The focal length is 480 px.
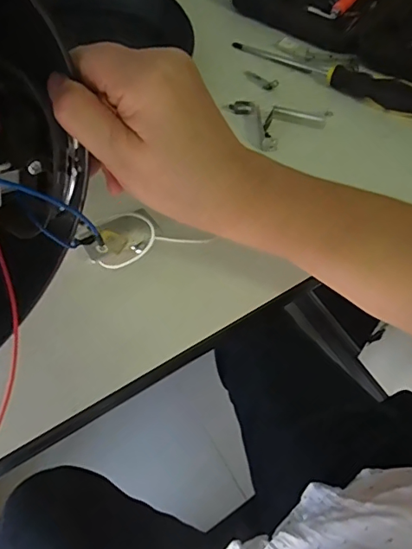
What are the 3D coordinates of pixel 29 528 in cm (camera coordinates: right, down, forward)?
(-19.0, 27.3, 56.1)

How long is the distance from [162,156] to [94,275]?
20.6 cm

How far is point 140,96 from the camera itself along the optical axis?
0.649ft

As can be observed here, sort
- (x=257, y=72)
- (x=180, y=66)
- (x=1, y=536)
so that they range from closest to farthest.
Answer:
(x=180, y=66)
(x=257, y=72)
(x=1, y=536)

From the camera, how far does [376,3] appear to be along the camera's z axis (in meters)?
0.539

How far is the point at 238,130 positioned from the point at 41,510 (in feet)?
1.555

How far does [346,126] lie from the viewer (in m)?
0.458

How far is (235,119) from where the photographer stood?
0.476 metres

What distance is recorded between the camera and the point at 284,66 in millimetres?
509

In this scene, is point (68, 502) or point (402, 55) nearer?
point (402, 55)

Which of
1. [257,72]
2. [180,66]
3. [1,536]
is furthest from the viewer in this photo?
[1,536]

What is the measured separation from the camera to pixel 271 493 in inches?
21.80

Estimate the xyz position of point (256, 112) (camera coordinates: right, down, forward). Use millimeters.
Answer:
(51, -162, 466)

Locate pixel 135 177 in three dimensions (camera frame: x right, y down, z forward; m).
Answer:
(-0.031, -0.044, 0.215)

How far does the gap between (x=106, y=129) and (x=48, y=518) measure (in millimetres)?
511

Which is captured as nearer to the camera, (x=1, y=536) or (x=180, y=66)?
(x=180, y=66)

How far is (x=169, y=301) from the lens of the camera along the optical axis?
0.392 meters

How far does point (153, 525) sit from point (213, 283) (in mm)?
335

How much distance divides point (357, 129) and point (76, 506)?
0.520 m

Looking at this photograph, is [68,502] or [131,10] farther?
[68,502]

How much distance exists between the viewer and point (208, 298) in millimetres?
389

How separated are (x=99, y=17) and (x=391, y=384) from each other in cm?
85.0

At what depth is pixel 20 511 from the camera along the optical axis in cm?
57.5
